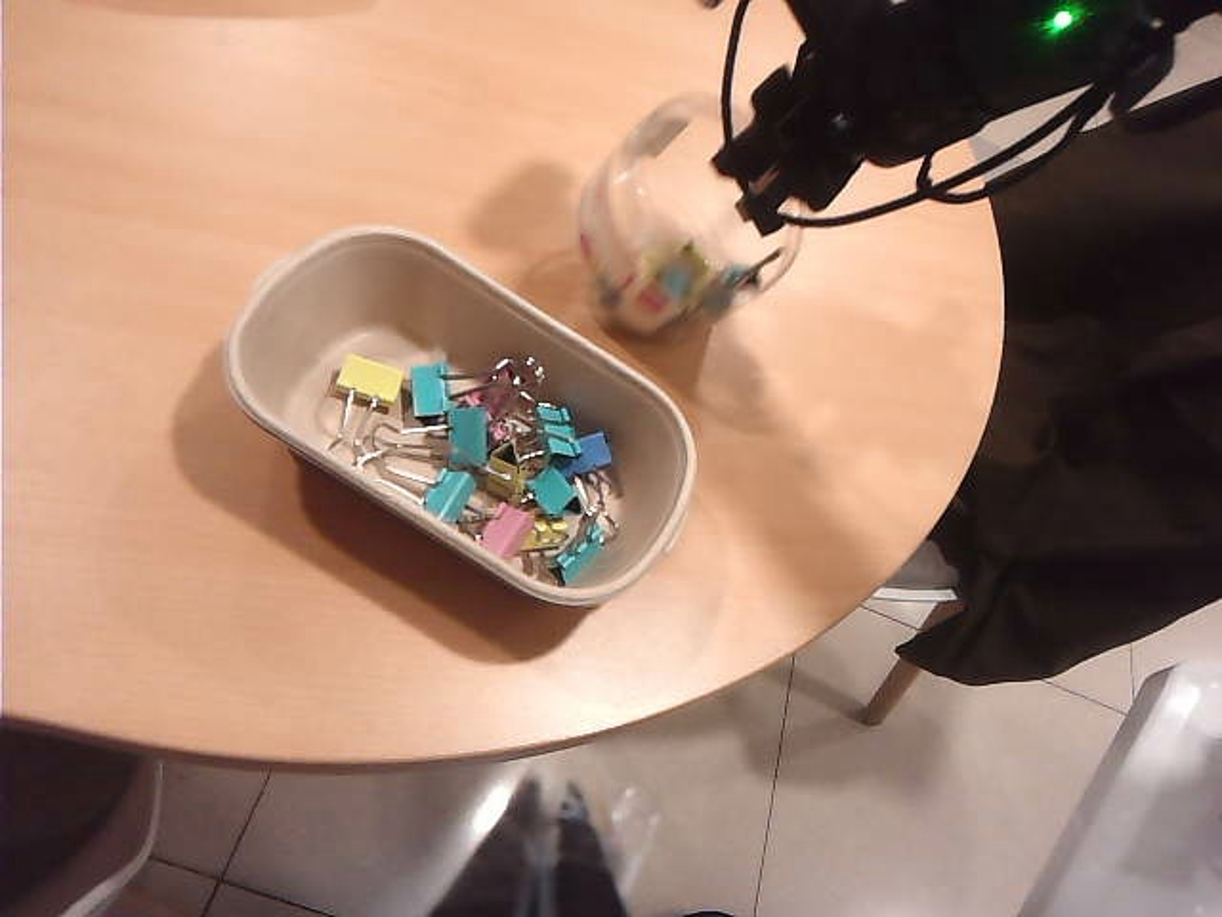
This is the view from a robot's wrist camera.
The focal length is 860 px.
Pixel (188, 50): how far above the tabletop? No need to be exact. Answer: 0.00 meters.
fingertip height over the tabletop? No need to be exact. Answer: 0.25 meters.
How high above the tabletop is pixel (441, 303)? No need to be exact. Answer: 0.03 meters.
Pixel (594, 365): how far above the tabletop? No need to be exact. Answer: 0.05 meters.
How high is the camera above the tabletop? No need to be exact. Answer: 0.35 meters.
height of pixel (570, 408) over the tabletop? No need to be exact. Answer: 0.02 meters.
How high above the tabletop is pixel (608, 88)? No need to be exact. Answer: 0.00 meters.
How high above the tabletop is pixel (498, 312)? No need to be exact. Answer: 0.04 meters.
